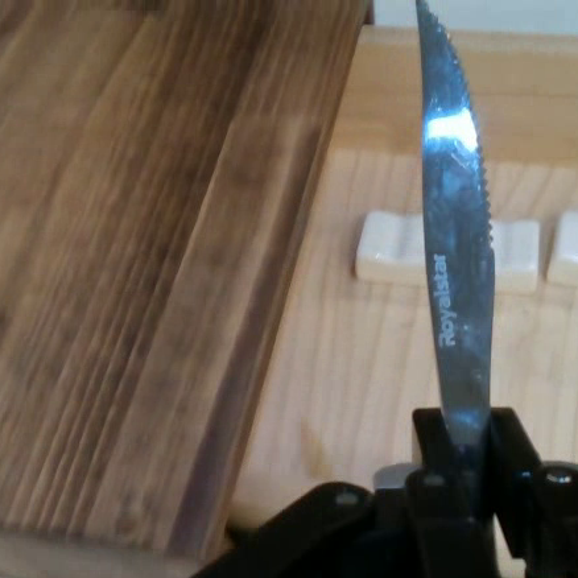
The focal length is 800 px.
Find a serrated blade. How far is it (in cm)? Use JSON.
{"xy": [458, 240], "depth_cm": 17.4}
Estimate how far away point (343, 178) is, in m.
0.533
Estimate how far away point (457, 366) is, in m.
0.175
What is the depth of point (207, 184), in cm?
39.5
